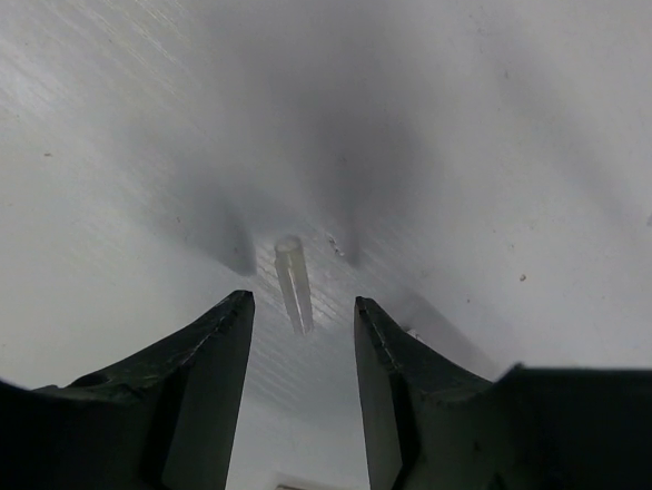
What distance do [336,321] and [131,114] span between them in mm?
103

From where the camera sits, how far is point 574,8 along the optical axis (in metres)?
0.128

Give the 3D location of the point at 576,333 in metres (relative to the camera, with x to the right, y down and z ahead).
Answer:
(0.110, 0.039, 0.191)

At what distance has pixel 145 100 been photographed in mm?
127

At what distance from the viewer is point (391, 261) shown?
163 mm

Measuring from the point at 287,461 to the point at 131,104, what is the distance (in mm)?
175

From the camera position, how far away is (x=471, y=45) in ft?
0.425

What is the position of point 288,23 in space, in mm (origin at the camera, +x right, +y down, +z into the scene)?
(-10, -61, 122)

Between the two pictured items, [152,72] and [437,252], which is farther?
[437,252]

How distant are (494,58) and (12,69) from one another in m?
0.138

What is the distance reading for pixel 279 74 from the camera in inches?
5.02

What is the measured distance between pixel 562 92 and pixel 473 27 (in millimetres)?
37

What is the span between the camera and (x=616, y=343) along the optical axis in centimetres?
19.7

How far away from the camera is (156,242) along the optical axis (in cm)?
14.9

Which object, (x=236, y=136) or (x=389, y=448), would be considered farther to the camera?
(x=236, y=136)

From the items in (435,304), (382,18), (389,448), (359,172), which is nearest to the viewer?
(389,448)

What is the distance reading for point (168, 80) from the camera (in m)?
0.125

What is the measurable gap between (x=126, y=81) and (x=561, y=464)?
0.134 meters

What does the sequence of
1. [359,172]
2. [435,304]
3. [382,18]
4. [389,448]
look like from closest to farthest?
[389,448] → [382,18] → [359,172] → [435,304]

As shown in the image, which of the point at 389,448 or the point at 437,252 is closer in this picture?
the point at 389,448

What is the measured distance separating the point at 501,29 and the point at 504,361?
0.135m

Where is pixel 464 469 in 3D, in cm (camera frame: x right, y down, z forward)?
(1.5, 2.5, 4.8)

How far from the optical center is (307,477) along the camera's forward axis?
0.220m
